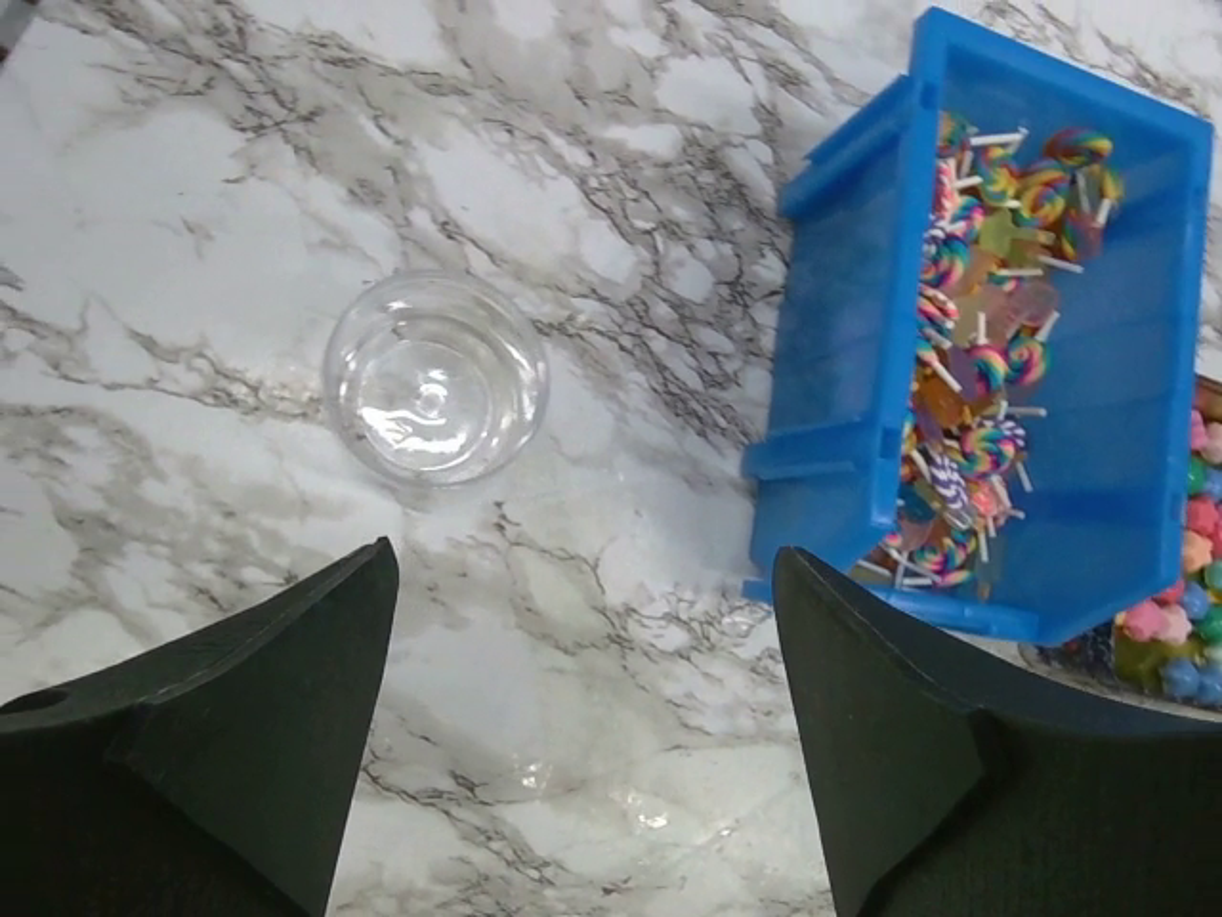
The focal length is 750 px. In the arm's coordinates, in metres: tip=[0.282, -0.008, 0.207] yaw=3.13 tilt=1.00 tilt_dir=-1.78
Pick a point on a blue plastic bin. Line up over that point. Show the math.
Blue plastic bin: pixel (820, 383)
Going straight down, the gripper lands at: (470, 549)
Offset right in the picture: about 0.139 m
Offset up in the picture: about 0.072 m
Picture right, in the arm's axes = (cos(yaw), sin(yaw)) = (cos(3.13), sin(3.13)) = (-1.000, 0.012)
Picture up, in the arm's axes = (-sin(yaw), cos(yaw)) = (-0.012, -1.000)
Move = offset right * picture right + offset up * picture up = 0.139 * (-1.000, 0.012) + 0.072 * (-0.012, -1.000) = (-0.140, -0.070) m
Goal = tip + move = (0.282, -0.008) + (-0.140, -0.070) = (0.142, -0.078) m
Distance to move = sqrt((-0.140)^2 + (-0.070)^2) = 0.157 m
Lined up to begin with (within 0.02 m)? 0.157 >= 0.02, so no
